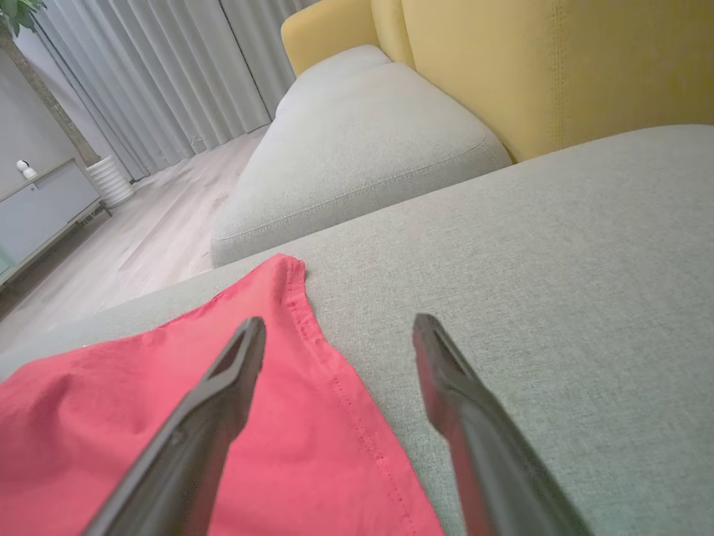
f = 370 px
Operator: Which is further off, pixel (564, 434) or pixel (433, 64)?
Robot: pixel (433, 64)
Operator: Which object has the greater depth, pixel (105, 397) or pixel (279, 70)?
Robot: pixel (279, 70)
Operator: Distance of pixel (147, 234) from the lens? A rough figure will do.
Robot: 2096 mm
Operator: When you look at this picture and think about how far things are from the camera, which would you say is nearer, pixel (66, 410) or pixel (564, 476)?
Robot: pixel (564, 476)
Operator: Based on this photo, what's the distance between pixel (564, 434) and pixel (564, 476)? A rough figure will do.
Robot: 20 mm
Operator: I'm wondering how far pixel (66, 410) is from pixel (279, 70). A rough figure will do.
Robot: 3809 mm
